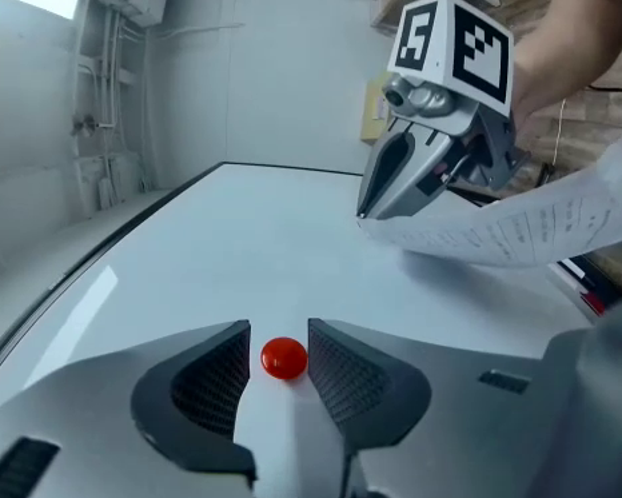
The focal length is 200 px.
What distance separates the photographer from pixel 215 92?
1.52 meters

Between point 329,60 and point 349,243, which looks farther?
point 329,60

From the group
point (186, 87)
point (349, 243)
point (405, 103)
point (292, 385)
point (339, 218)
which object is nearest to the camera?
point (292, 385)

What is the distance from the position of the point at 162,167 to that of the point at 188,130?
22.11 inches

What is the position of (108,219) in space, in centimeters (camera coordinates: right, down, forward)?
(-153.6, -17.2, 107.3)

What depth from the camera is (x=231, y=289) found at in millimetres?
167

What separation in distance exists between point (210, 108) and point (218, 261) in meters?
2.21

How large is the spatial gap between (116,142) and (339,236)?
2.23 meters

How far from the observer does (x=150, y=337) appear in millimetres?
110

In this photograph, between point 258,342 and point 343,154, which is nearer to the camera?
point 258,342

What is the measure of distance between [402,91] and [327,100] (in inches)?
82.21

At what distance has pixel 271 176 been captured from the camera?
0.50 metres

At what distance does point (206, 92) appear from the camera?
4.915 feet

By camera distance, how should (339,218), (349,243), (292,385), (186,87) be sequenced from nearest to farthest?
(292,385)
(349,243)
(339,218)
(186,87)

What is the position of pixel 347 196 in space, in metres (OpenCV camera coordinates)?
(0.082, -0.112, 0.431)

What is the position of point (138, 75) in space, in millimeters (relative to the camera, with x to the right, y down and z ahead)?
(-1766, -1794, 1146)

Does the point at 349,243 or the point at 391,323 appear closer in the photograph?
the point at 391,323

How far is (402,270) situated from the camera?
0.23 metres

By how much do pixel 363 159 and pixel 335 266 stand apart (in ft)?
7.09

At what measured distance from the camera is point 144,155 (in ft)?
5.21

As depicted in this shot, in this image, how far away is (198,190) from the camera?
0.35m

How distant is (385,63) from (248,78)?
1439 millimetres

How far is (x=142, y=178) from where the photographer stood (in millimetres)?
1643
